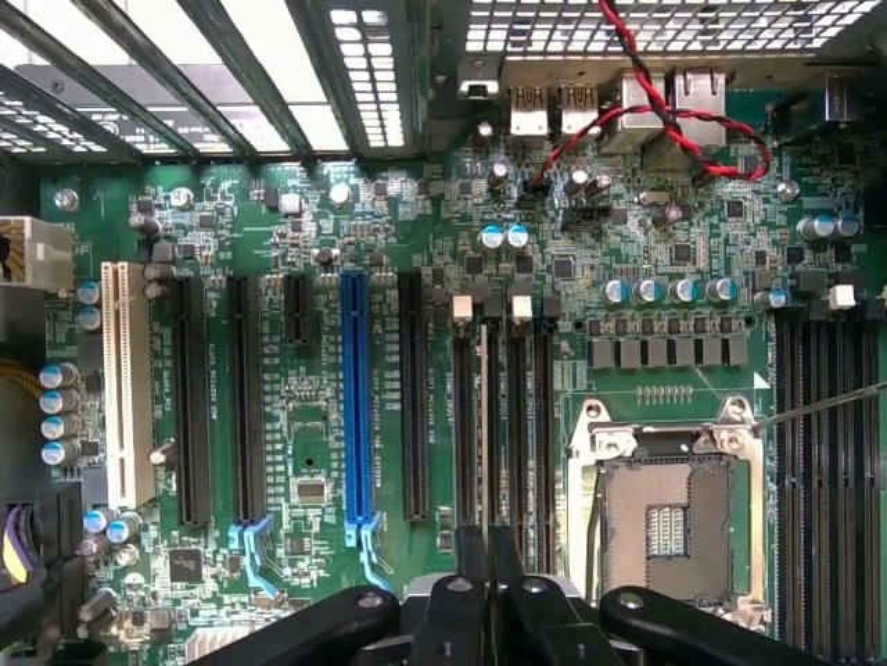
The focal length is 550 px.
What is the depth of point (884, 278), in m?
0.209
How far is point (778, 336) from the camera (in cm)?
20.8
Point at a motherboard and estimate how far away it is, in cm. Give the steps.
Pixel: (322, 366)
Edges: (42, 402), (832, 394)
Size in the image = sqrt((832 - 42)**2 + (402 - 394)**2) = 790 px
True size ~ 29.2 cm
Distance from the camera = focal length * true size / size in the image = 550 * 29.2 / 790 = 20.3 cm
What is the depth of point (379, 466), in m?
0.205
